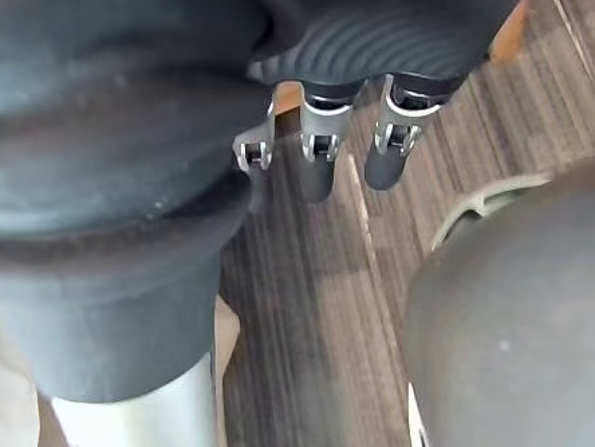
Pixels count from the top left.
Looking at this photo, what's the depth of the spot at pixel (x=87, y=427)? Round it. Around 6 centimeters
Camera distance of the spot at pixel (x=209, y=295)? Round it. Around 7 centimeters
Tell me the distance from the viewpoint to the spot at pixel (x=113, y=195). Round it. Around 5 centimeters
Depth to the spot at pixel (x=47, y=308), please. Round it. Around 5 centimeters
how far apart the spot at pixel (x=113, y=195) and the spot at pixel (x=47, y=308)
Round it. Around 2 centimeters
